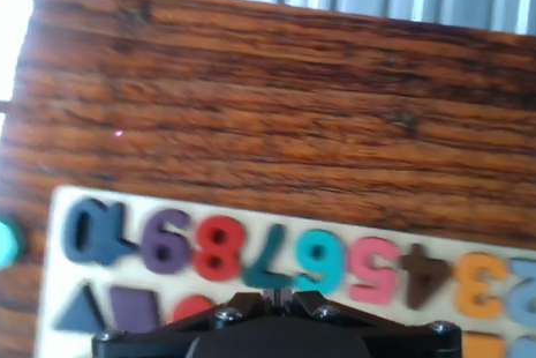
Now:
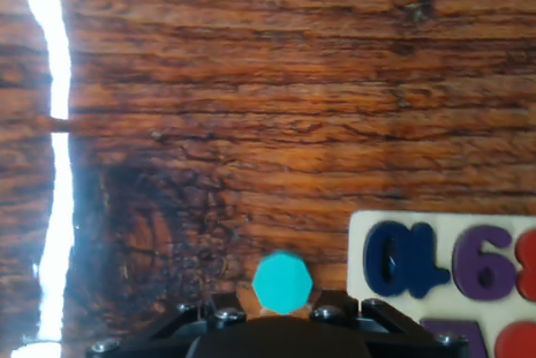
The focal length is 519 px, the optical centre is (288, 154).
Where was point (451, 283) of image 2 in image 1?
[137, 256]
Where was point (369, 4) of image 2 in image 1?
[97, 4]
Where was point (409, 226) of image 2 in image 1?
[106, 204]
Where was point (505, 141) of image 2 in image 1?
[202, 138]
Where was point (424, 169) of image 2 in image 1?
[132, 155]
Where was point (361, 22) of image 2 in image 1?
[88, 19]
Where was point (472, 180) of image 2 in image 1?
[171, 169]
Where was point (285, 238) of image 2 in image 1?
[5, 204]
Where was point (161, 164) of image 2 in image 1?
out of view
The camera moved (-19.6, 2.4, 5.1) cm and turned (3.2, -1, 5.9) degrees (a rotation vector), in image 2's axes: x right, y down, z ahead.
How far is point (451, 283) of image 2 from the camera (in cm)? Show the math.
In image 1: (137, 256)
Lens distortion: small
Without the rotation = (137, 256) rotated by (-3.2, 1, -5.9) degrees = (158, 301)
Disparity in x = 158 - 451 = -293 px
Pixels from centre = 158 - 288 = -130 px
Depth = (focal length * move right - pixels from centre * move ahead) / disparity = (519 * (-19.6) - (-130) * 5.1) / (-293) = (-10172.4 - (-663)) / (-293) = -9509.4 / (-293) = 32.5 cm
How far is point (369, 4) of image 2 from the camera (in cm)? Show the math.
In image 1: (97, 4)
Lens distortion: small
Without the rotation = (97, 4) rotated by (-3.2, 1, -5.9) degrees = (97, 55)
Disparity in x = 97 - 369 = -272 px
Pixels from centre = 97 - 288 = -191 px
Depth = (focal length * move right - pixels from centre * move ahead) / disparity = (519 * (-19.6) - (-191) * 5.1) / (-272) = (-10172.4 - (-974.1)) / (-272) = -9198.3 / (-272) = 33.8 cm
